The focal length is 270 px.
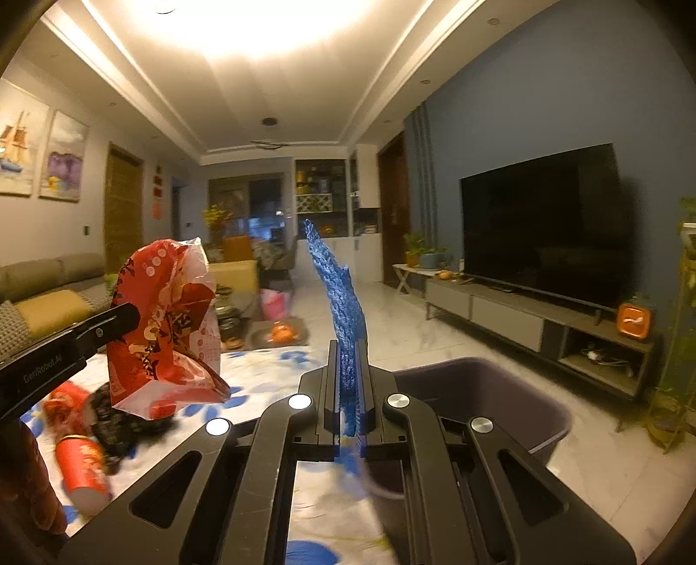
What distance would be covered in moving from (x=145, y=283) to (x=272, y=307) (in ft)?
7.043

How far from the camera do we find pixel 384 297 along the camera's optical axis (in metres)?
3.472

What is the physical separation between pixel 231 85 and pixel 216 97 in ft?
1.048

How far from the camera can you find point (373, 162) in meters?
4.379

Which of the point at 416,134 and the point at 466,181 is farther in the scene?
the point at 416,134

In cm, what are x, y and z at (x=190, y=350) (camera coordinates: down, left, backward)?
(4.2, 10.1, -14.8)

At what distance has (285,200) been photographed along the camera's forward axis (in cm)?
487.6

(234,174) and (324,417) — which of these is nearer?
(324,417)

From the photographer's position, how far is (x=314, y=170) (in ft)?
15.876

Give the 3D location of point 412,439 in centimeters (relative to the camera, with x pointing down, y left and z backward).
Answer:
(4.1, -1.7, -6.1)

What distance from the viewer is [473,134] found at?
191.6cm

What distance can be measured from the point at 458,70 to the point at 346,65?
1163 millimetres

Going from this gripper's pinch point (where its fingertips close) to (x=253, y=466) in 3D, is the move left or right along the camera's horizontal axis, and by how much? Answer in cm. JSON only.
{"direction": "left", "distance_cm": 2.4}

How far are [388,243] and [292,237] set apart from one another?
1818 millimetres

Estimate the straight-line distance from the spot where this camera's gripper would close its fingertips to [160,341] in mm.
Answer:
118

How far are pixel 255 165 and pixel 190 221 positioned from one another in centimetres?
167.2

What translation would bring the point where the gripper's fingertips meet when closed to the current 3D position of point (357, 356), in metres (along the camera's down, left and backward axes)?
(-0.007, -0.003, 0.021)

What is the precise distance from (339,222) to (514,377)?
4975 mm

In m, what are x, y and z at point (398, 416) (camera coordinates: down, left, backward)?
(0.039, -0.015, -0.073)

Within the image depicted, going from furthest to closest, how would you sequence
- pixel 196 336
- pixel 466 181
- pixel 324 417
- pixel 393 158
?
1. pixel 393 158
2. pixel 466 181
3. pixel 196 336
4. pixel 324 417

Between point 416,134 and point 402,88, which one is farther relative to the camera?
point 416,134

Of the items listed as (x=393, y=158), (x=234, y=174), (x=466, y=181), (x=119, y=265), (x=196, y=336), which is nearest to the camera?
(x=196, y=336)

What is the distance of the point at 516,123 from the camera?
1.401m

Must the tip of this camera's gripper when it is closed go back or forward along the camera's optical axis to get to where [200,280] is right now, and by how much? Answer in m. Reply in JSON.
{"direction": "forward", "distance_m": 0.039}

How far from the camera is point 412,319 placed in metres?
2.490

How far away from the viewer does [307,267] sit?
5.024m

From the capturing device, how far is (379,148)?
424.0 cm
